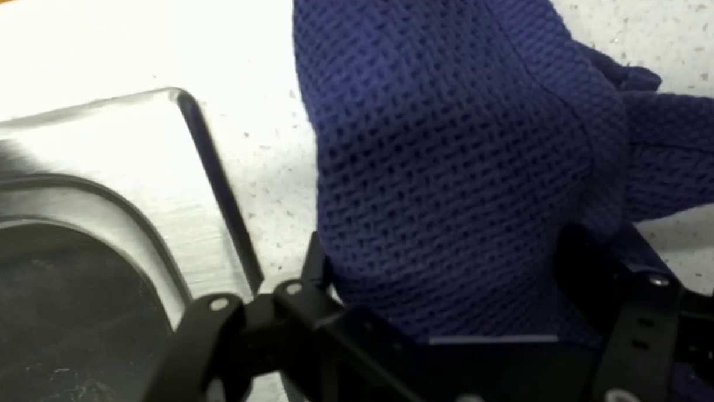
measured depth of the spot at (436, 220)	11.8 cm
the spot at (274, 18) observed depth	15.5 cm
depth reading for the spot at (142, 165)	17.0 cm
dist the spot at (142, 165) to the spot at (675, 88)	20.6 cm
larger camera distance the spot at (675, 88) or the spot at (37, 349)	the spot at (37, 349)
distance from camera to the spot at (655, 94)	12.6 cm
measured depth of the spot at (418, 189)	11.7 cm
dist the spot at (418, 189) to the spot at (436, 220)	1.0 cm
